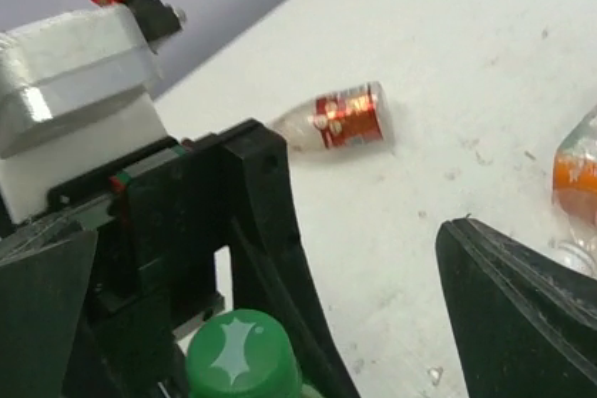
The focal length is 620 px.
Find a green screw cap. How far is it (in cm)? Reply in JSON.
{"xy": [242, 371], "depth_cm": 16.4}
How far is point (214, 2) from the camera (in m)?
0.800
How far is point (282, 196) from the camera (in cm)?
22.4
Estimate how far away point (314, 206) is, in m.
0.596
